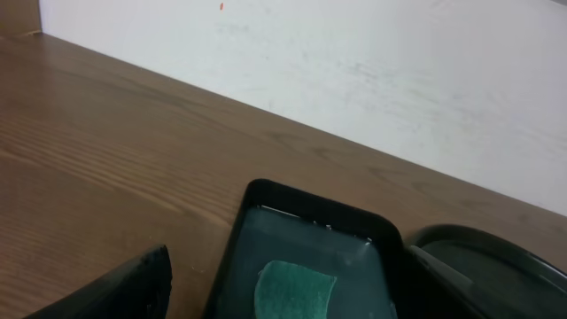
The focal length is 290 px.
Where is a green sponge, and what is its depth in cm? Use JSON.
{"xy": [292, 293], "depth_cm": 24.1}
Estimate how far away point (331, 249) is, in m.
0.33
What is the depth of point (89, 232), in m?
0.26
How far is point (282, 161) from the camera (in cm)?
46.8
